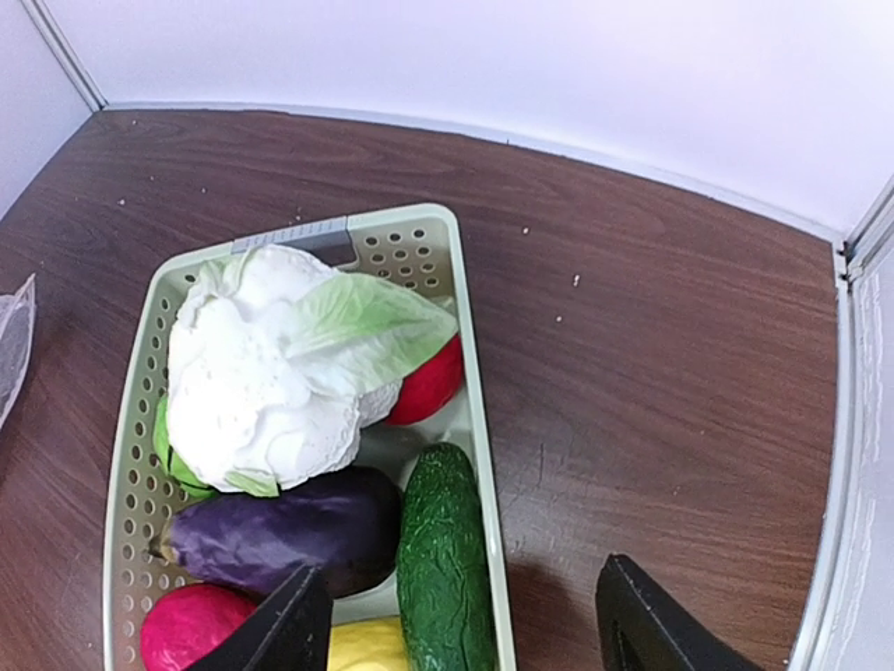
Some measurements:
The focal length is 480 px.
If I want a cropped picture showing the cucumber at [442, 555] without the red-pink ball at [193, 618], should I cut from the left or right side? Answer in JSON.

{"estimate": "left"}

Explaining to a person looking back at the camera: is the red-pink ball on their left or right relative to the cucumber? Answer in JSON.

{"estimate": "right"}

If the gripper moves right in the camera's view, relative to the purple eggplant is it heading away from it or toward it? Answer in JSON.

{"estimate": "away from it"}

